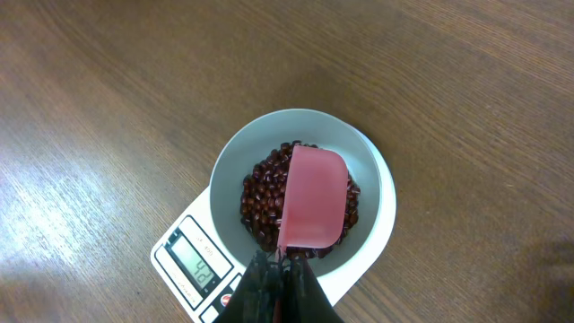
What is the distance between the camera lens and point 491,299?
23.1 centimetres

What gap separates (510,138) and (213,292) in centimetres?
30.0

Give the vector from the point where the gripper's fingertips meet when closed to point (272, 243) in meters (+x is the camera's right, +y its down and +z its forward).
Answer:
(-0.009, 0.029, 0.131)

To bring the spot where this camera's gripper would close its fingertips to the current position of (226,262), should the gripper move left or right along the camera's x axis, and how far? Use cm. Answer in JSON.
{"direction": "left", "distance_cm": 5.1}

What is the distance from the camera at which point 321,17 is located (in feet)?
1.113

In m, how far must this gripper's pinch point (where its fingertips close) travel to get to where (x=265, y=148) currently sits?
0.158

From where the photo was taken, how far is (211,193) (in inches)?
8.26

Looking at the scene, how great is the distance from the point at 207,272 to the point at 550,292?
0.912ft

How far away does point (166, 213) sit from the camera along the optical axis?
1.006ft

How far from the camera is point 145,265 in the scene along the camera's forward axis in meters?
0.295

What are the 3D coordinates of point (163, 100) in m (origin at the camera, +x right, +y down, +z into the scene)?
(-0.145, -0.074, 0.349)

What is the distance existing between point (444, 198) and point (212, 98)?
0.859 feet

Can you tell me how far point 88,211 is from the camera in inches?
12.86

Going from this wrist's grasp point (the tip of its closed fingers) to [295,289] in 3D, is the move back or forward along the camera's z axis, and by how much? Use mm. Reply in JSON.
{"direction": "back", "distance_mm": 26}

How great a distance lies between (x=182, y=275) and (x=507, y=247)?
282 millimetres

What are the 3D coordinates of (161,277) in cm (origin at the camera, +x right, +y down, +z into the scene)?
(-12.2, 11.6, 28.8)

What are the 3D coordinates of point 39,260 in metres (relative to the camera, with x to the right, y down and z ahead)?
(-0.274, 0.111, 0.322)

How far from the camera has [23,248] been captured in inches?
12.97

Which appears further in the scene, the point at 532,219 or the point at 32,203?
the point at 32,203

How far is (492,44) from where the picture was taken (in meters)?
0.290

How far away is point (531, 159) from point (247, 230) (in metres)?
0.254

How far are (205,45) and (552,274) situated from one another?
0.409 m

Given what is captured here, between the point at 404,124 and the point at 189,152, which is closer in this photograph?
the point at 404,124

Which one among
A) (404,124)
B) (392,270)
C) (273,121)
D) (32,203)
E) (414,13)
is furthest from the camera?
(32,203)

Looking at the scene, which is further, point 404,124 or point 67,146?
point 67,146

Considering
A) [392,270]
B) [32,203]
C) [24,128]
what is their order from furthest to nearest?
[24,128] → [32,203] → [392,270]

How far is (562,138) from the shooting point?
0.832 feet
